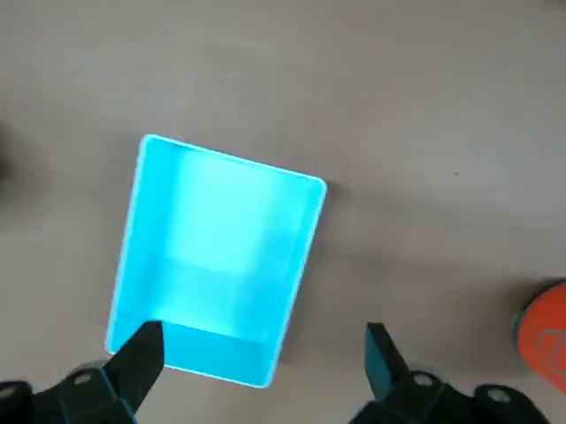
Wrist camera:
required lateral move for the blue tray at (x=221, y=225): left
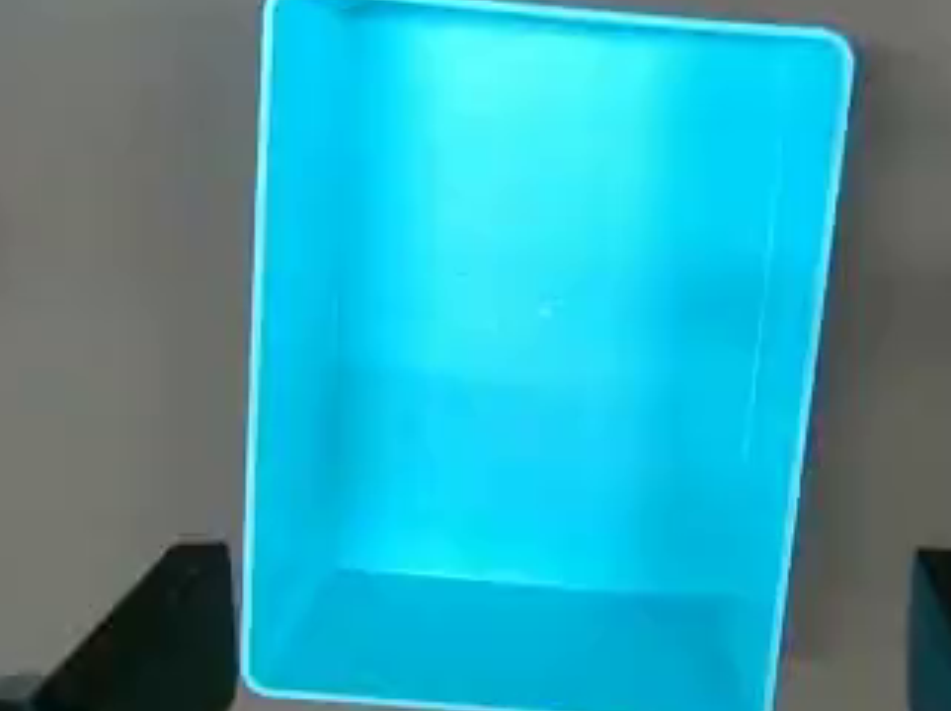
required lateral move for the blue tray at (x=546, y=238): left
